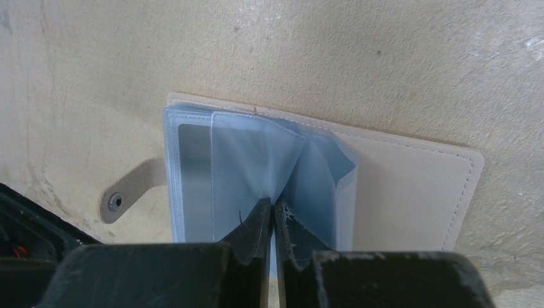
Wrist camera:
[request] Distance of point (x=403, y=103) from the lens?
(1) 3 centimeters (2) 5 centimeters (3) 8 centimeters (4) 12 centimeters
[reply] 4
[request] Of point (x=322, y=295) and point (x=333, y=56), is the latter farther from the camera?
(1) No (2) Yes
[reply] 2
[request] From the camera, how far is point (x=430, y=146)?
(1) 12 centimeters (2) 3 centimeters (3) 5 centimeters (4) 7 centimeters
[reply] 1
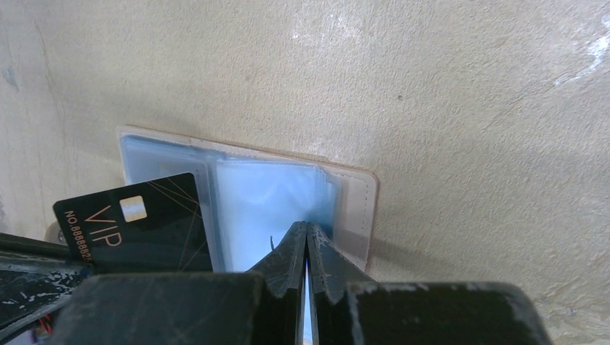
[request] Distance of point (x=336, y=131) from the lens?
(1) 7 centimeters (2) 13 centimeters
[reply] 2
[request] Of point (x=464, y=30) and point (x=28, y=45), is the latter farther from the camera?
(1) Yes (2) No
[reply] 1
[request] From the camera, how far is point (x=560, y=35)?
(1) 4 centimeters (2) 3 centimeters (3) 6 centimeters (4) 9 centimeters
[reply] 4
